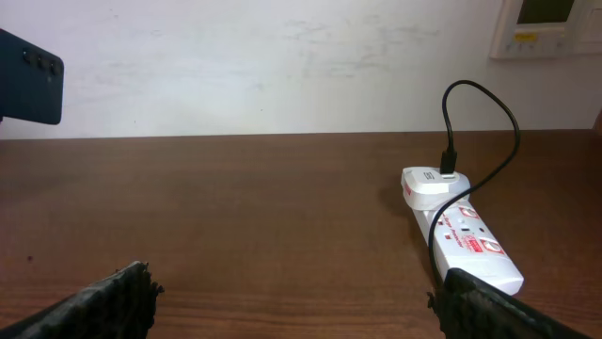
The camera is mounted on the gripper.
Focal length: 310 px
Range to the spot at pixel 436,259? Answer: 30.9 cm
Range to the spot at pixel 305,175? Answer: 48.3 cm
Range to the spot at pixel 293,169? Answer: 50.2 cm
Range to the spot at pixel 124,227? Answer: 38.4 cm
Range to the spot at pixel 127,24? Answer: 53.6 cm
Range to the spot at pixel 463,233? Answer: 31.8 cm
